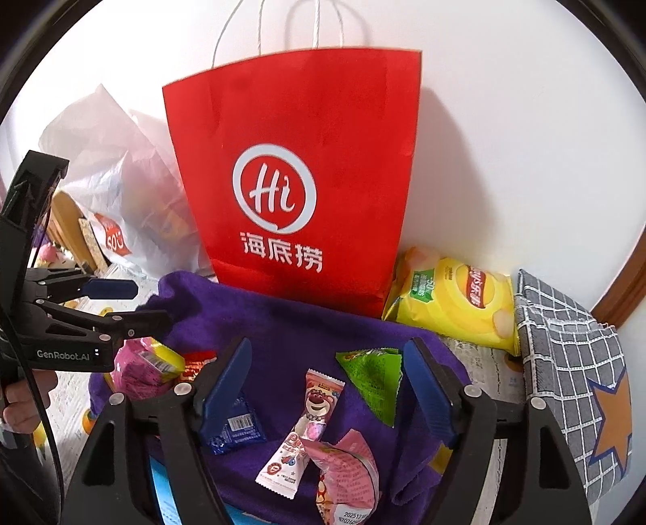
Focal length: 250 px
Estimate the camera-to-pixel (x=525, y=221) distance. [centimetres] 24.3 cm.
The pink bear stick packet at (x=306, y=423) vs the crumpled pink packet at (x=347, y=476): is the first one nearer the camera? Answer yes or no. No.
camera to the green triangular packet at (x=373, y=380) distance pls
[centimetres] 19.2 cm.
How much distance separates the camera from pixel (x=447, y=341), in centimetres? 26.1 cm.
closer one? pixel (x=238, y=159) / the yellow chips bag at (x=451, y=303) Pixel (x=238, y=159).
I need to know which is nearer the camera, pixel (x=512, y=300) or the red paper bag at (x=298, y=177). The red paper bag at (x=298, y=177).
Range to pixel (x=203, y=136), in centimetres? 17.7 cm.
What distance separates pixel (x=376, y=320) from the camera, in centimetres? 24.7 cm.
